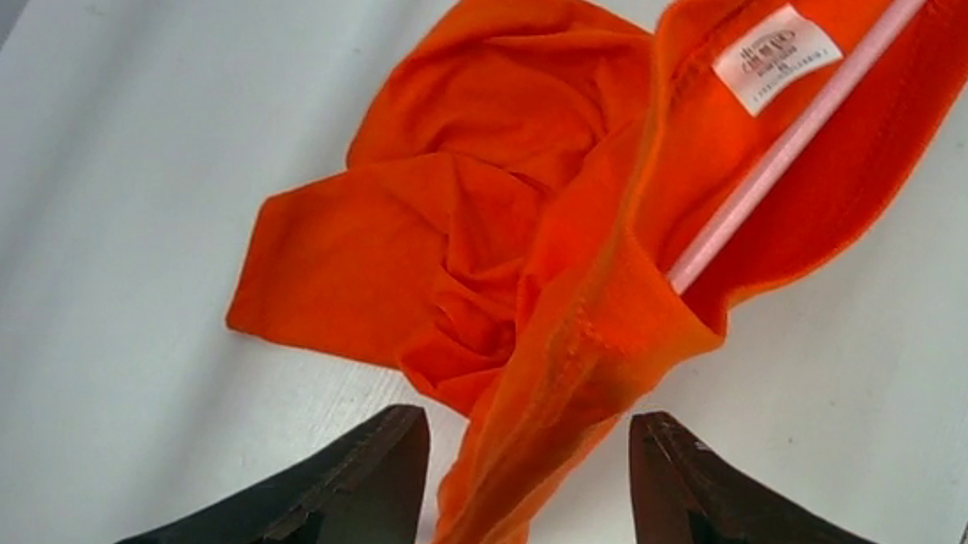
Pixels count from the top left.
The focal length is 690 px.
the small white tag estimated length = 26 mm
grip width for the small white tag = 16 mm
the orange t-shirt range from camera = 427 mm
